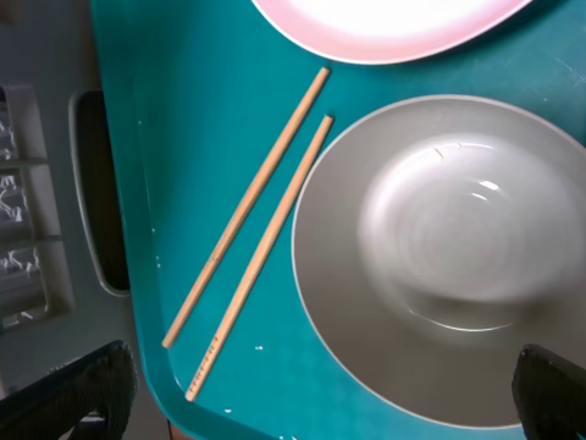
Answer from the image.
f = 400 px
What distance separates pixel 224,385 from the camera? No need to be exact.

~29 cm

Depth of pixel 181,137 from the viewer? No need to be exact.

~27 cm

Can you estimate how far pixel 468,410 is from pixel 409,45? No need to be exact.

~15 cm

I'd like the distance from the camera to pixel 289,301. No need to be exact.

~24 cm

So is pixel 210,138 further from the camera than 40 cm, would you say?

no

